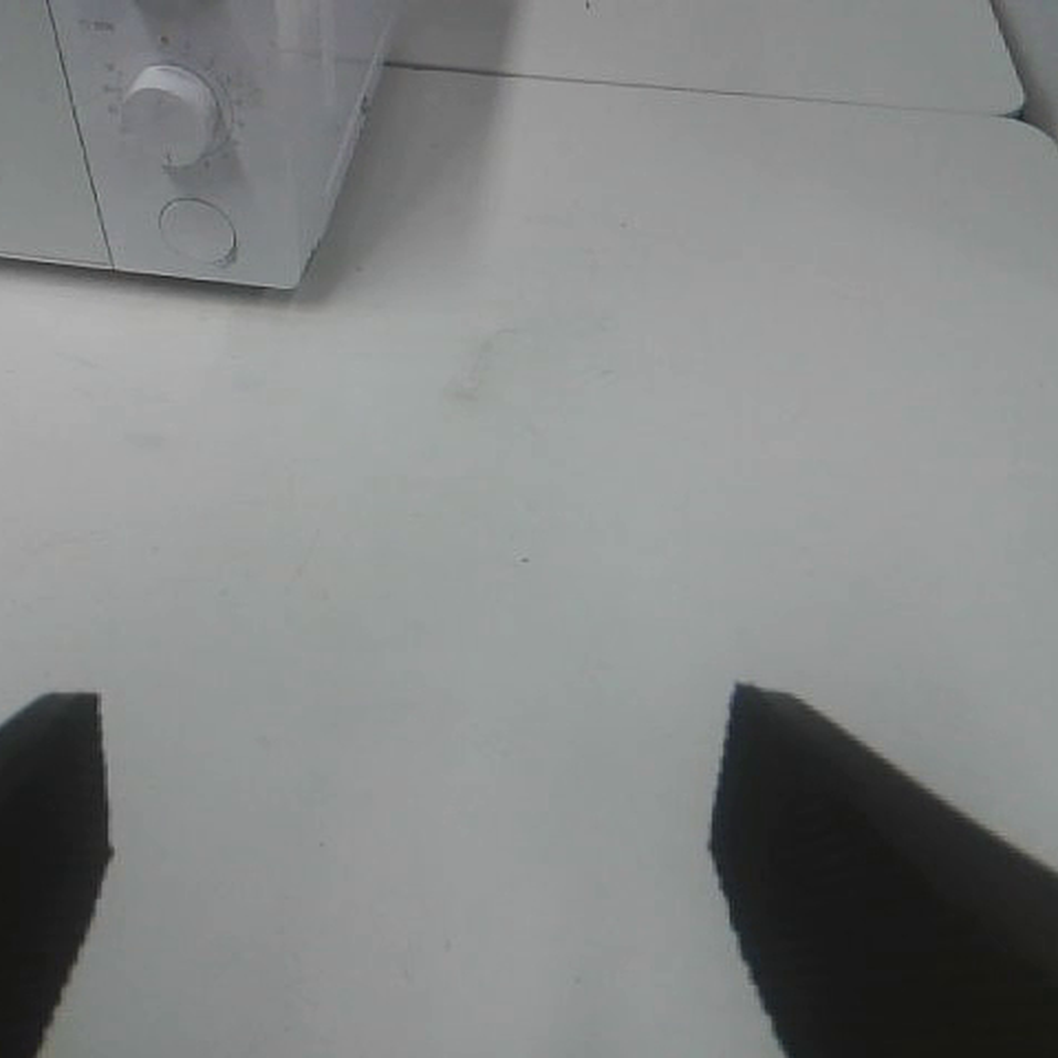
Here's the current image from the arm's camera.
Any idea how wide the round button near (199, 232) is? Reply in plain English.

Somewhere near 35 mm.

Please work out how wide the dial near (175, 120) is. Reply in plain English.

Looks like 41 mm.

